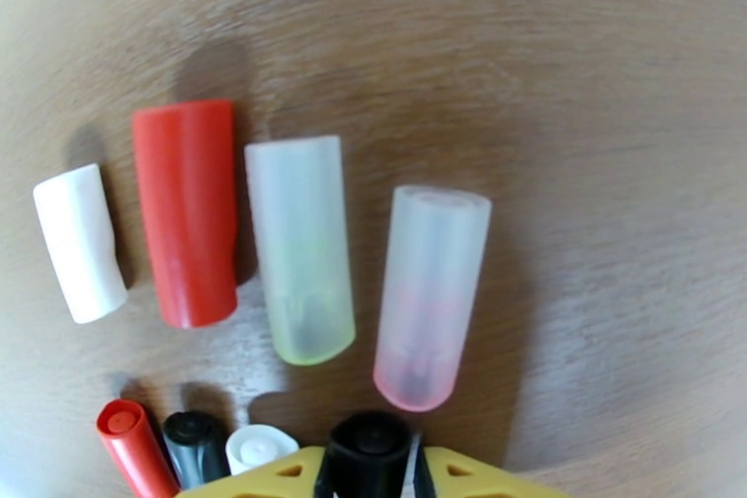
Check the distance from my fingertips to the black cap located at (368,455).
roughly 1.5 centimetres
